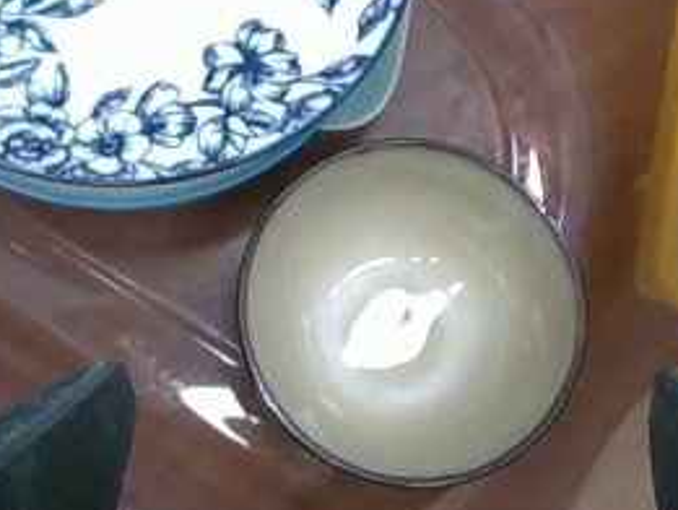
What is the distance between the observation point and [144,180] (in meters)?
0.354

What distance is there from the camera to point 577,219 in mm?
454

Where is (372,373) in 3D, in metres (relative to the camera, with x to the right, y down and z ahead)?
(0.015, 0.048, 0.417)

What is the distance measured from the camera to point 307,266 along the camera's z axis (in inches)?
15.41

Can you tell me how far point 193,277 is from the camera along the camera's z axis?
0.434 meters

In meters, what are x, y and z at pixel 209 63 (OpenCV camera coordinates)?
(-0.047, -0.070, 0.377)

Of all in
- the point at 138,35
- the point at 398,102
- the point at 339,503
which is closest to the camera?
the point at 138,35

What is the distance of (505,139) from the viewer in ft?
1.510

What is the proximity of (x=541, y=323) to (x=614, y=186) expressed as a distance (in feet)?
0.326

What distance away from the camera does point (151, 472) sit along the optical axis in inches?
16.46

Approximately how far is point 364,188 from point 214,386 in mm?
106

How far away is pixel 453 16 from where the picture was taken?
0.469m

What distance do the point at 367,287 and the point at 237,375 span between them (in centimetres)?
6.6

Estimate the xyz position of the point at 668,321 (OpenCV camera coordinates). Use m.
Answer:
(0.121, 0.024, 0.361)

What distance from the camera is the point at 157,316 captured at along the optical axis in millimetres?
430

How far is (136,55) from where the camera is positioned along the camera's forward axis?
1.233 ft

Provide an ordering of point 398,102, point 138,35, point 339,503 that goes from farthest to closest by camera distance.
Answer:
point 398,102 > point 339,503 > point 138,35

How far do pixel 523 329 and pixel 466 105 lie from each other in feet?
0.377

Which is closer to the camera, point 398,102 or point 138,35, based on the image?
point 138,35

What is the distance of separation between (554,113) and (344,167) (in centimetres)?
13.2

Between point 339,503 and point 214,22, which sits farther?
point 339,503

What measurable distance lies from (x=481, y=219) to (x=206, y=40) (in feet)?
0.415
